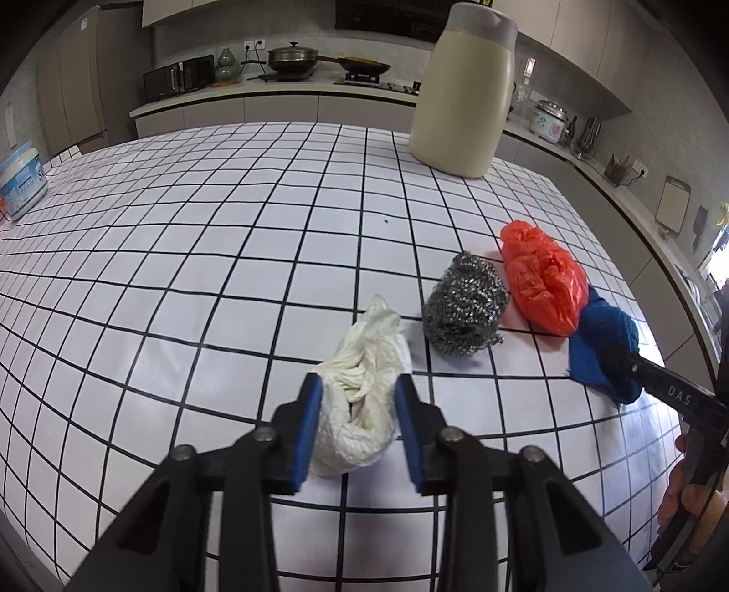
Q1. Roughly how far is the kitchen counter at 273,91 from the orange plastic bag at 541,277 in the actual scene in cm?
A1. 165.6 cm

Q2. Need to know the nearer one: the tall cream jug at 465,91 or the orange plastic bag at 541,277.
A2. the orange plastic bag

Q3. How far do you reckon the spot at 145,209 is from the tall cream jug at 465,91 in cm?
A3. 39.7 cm

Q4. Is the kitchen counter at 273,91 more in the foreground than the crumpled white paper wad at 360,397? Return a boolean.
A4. false

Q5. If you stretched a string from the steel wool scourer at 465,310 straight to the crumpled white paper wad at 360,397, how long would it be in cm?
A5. 7.1 cm

